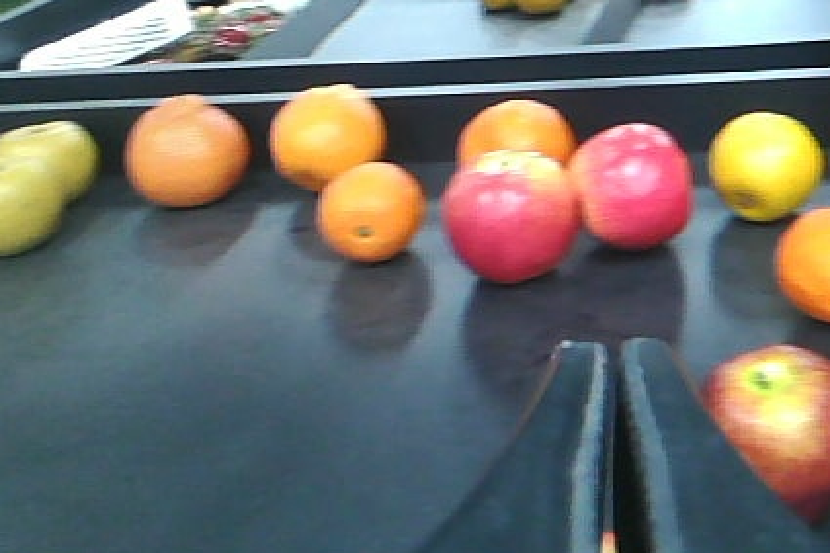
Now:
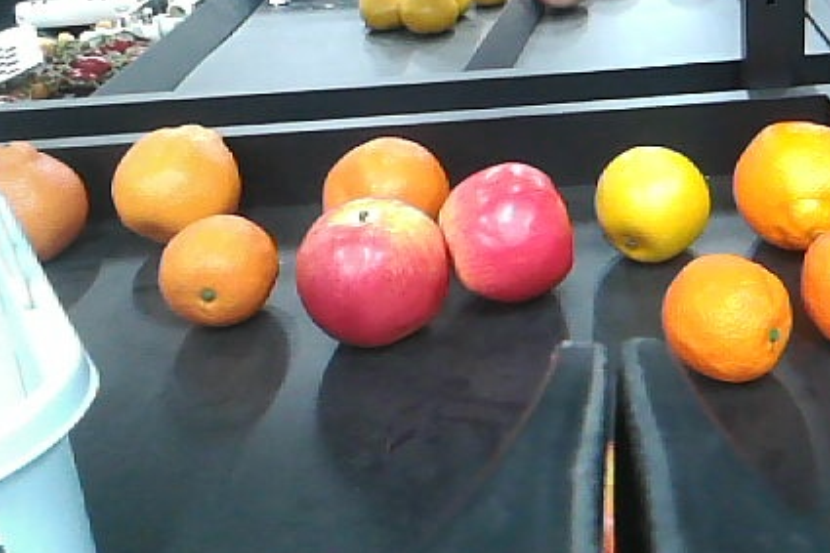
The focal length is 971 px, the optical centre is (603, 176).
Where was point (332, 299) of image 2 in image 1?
[478, 238]
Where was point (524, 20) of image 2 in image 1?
[632, 2]
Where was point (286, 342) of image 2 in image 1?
[430, 278]
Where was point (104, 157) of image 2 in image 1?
[260, 112]
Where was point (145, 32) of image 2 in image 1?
[279, 6]
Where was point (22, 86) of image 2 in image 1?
[174, 52]
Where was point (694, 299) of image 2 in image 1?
[809, 247]
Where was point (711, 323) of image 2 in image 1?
[826, 268]
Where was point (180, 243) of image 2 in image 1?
[339, 186]
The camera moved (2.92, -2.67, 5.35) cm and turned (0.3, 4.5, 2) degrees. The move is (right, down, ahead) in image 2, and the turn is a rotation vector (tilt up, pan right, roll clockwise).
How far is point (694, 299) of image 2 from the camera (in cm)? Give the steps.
In image 1: (809, 247)
Lens distortion: small
Corrected for the turn = (809, 247) rotated by (-0.3, -4.5, -2) degrees = (733, 245)
Shift in y = 245 − 299 = -54 px
Pixels from centre = 245 − 176 = 69 px
Depth = (focal length × move down − pixels from centre × move ahead) ÷ shift = (971 × (-2.67) − 69 × 5.35) ÷ (-54) = (-2592.57 − 369.15) ÷ (-54) = -2961.72 ÷ (-54) = 54.8 cm
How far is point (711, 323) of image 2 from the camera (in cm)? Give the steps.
In image 1: (826, 268)
Lens distortion: small
Corrected for the turn = (826, 268) rotated by (-0.3, -4.5, -2) degrees = (750, 265)
Shift in y = 265 − 323 = -58 px
Pixels from centre = 265 − 176 = 89 px
Depth = (focal length × move down − pixels from centre × move ahead) ÷ shift = (971 × (-2.67) − 89 × 5.35) ÷ (-58) = (-2592.57 − 476.15) ÷ (-58) = -3068.72 ÷ (-58) = 52.9 cm
